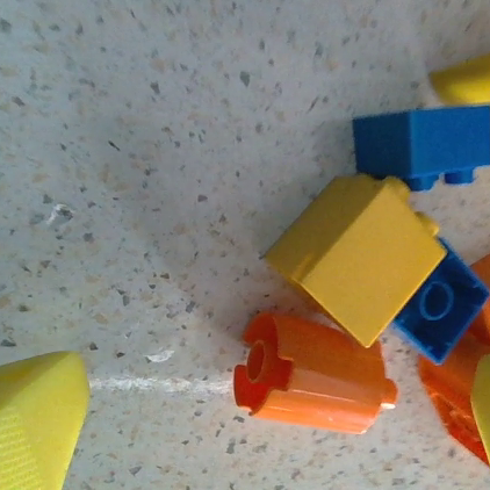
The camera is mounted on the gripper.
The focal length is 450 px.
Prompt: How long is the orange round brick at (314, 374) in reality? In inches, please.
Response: It comes to about 1.9 inches.

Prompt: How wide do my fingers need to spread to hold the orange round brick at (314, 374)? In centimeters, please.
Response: About 3.0 centimeters across.

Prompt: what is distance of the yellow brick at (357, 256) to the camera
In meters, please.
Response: The yellow brick at (357, 256) sits about 0.127 meters away.

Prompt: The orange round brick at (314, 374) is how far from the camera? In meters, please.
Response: 0.128 meters or so.

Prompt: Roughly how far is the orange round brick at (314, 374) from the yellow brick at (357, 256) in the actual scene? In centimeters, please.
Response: approx 3.6 centimeters

